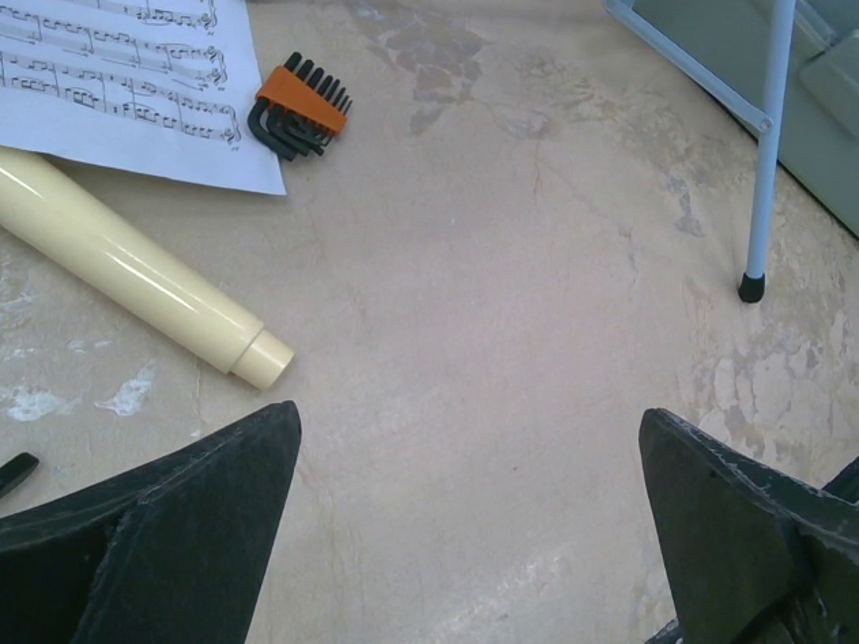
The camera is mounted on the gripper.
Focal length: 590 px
Measured sideways from the fingers, the position of the white sheet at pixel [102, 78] is 0.191 m to the left.
Measured from the camera, the white sheet is 0.292 m away.
